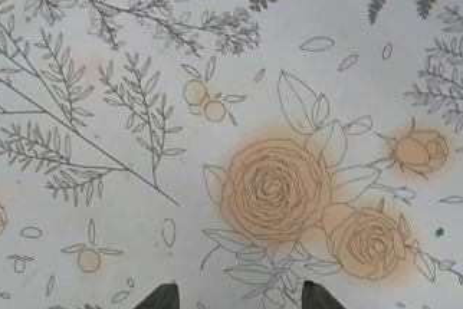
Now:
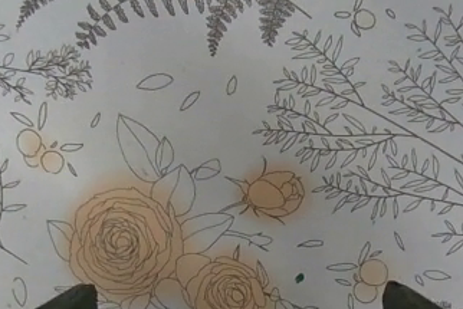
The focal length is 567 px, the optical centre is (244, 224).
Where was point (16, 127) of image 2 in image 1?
[185, 77]
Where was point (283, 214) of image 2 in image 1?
[428, 171]
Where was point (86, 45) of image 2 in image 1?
[258, 8]
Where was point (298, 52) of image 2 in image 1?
[449, 25]
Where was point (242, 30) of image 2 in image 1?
[399, 4]
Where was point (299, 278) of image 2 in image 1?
[439, 232]
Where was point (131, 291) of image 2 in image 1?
[277, 236]
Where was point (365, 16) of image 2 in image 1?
out of view
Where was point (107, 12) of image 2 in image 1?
out of view
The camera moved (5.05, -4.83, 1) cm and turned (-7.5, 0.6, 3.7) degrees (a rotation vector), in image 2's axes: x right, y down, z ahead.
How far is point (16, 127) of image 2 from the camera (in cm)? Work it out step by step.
Match in image 1: (185, 77)
Lens distortion: small
Corrected for the turn = (185, 77) rotated by (7.5, -0.6, -3.7) degrees = (164, -1)
Disparity in x = 164 - 16 = 148 px
Pixels from centre = 164 - 244 = -80 px
Depth = (focal length × move right - pixels from centre × move ahead) / disparity = (567 × 5.05 - (-80) × 1) / 148 = (2863.35 - (-80)) / 148 = 2943.35 / 148 = 19.9 cm
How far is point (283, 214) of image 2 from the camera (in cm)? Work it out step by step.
Match in image 1: (428, 171)
Lens distortion: small
Corrected for the turn = (428, 171) rotated by (7.5, -0.6, -3.7) degrees = (419, 83)
Disparity in x = 419 - 283 = 136 px
Pixels from centre = 419 - 244 = 175 px
Depth = (focal length × move right - pixels from centre × move ahead) / disparity = (567 × 5.05 - 175 × 1) / 136 = (2863.35 - 175) / 136 = 2688.35 / 136 = 19.8 cm
